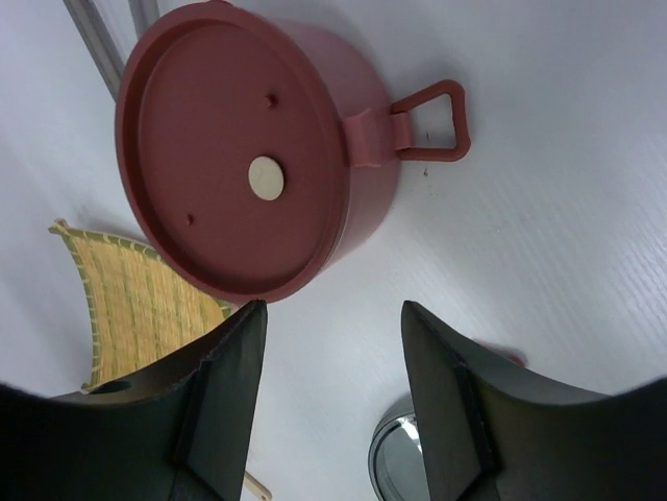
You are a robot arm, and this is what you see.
Operator: camera to point [579, 19] distance pls
A) 170 millimeters
B) 117 millimeters
Robot: A
Operator: camera to point [159, 75] distance pls
A) 357 millimeters
B) 208 millimeters
Robot: B
Operator: camera to point [360, 26] distance pls
A) 750 millimeters
B) 1404 millimeters
C) 401 millimeters
D) 214 millimeters
Robot: D
Operator: camera to point [398, 74] distance pls
A) 613 millimeters
B) 125 millimeters
C) 213 millimeters
D) 361 millimeters
Robot: C
Operator: camera to point [573, 227] distance pls
A) 93 millimeters
B) 197 millimeters
C) 136 millimeters
Robot: B
Operator: camera to point [534, 459] distance pls
A) 57 millimeters
B) 253 millimeters
C) 120 millimeters
D) 27 millimeters
Robot: A
